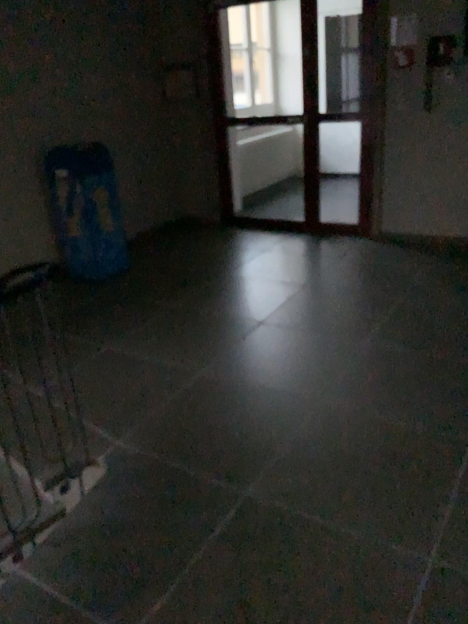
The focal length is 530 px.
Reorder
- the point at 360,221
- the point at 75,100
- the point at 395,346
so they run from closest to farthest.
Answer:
the point at 395,346 < the point at 75,100 < the point at 360,221

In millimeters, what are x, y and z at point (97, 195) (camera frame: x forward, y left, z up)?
(4180, 1071, 872)

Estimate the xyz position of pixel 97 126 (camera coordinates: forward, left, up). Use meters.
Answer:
(4.80, 1.23, 1.62)

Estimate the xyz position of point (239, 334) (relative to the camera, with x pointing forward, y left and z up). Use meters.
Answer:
(3.30, -0.04, -0.18)

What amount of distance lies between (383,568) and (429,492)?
15.7 inches

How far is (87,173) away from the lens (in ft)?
13.5

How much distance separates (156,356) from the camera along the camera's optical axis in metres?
3.13

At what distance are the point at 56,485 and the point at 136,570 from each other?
60 cm

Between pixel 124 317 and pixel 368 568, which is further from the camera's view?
pixel 124 317

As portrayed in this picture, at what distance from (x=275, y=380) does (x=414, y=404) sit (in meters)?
0.70

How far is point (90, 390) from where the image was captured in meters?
2.84

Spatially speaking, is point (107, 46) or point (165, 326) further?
point (107, 46)

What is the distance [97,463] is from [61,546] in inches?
18.3

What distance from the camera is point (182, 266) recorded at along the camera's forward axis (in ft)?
14.9

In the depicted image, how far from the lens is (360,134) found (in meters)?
4.70

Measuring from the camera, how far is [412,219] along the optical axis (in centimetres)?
466

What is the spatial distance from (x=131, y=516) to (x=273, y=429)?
739 mm

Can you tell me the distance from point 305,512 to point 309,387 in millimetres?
843

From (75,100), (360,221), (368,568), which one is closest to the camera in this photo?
(368,568)

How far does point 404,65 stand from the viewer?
4.26 metres

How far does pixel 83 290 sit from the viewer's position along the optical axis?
4230 millimetres

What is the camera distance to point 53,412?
2189mm
